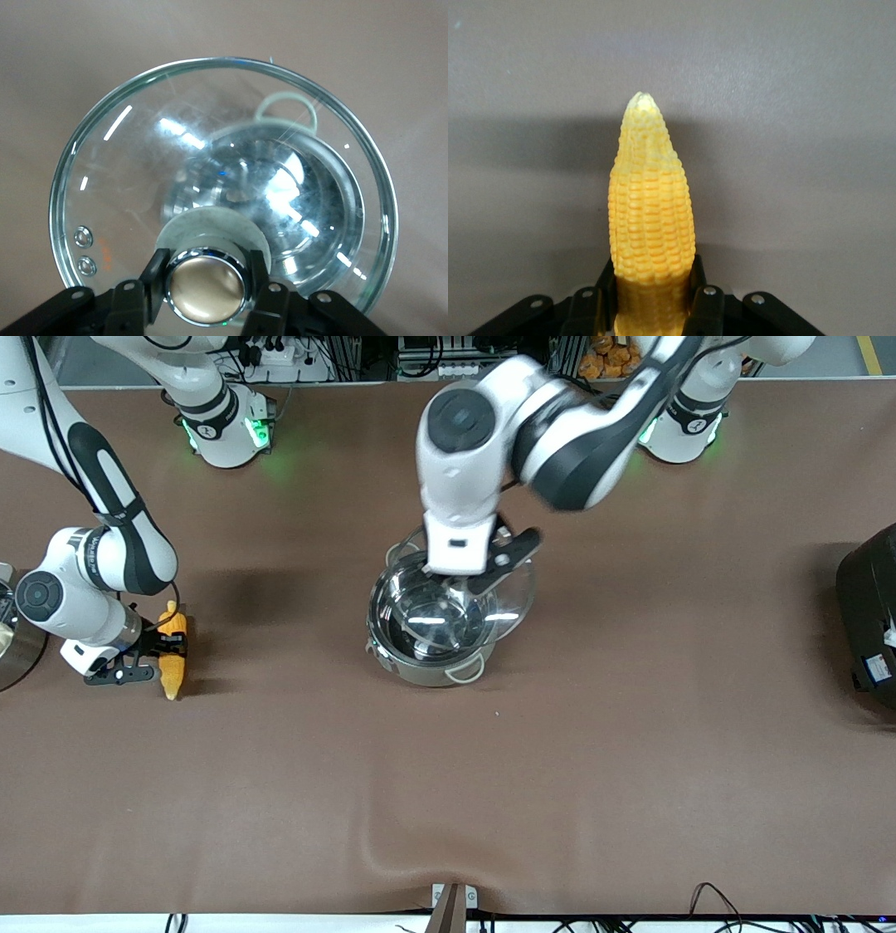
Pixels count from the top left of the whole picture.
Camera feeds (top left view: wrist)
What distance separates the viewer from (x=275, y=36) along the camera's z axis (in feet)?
1.323

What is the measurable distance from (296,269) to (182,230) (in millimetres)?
109

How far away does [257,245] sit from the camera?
0.162m

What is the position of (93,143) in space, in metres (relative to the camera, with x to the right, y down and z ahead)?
(-0.095, -0.020, 0.193)

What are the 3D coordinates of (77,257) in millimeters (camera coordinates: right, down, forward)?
(-113, 66, 205)

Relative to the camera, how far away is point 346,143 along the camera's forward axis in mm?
367

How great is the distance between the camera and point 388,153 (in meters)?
0.427

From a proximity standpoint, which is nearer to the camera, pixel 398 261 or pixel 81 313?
pixel 81 313

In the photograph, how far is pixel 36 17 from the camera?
16.29 inches

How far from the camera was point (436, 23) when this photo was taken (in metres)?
0.389

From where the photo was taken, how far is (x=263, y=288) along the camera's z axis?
4.53 inches

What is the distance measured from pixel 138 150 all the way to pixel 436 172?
46.2 centimetres

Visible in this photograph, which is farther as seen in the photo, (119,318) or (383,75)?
(383,75)

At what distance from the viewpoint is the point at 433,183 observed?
17.05 inches

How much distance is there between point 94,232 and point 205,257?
0.378 feet

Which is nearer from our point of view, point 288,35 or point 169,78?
point 169,78

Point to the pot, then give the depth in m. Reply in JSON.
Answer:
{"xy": [293, 189], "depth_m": 0.223}

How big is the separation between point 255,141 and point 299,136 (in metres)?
0.036
